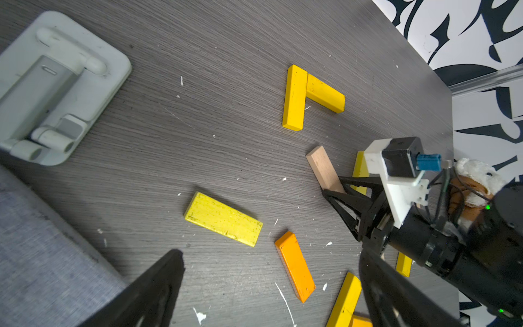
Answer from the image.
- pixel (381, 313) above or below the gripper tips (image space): below
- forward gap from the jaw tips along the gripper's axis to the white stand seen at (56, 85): 8.7 centimetres
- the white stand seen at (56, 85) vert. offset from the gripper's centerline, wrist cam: up by 7.1 centimetres
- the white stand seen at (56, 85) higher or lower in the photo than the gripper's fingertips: higher
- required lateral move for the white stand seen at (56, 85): left
